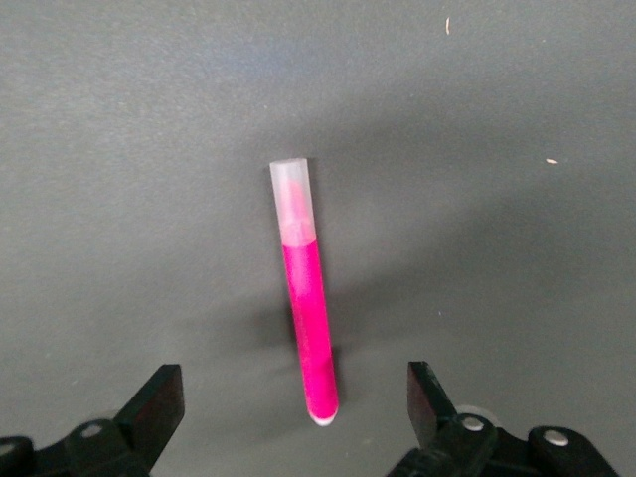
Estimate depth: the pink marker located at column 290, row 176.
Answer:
16.3 cm
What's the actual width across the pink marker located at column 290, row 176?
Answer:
1.6 cm
